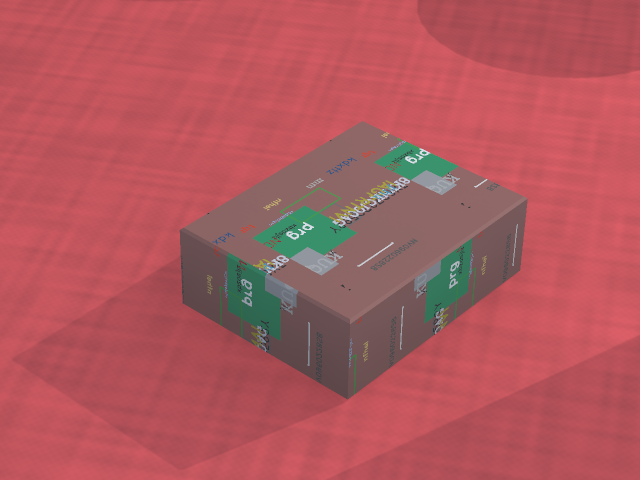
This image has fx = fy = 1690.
In camera coordinates, the box @ [352, 255] has a depth of 47 cm.
Pixel [412, 337] is at a depth of 47 cm.
The estimated depth of pixel [479, 479] from the camera is 43 cm.
The z-distance from the camera to pixel [65, 91] is 59 cm.
The distance between the lens and pixel [311, 274] is 46 cm.
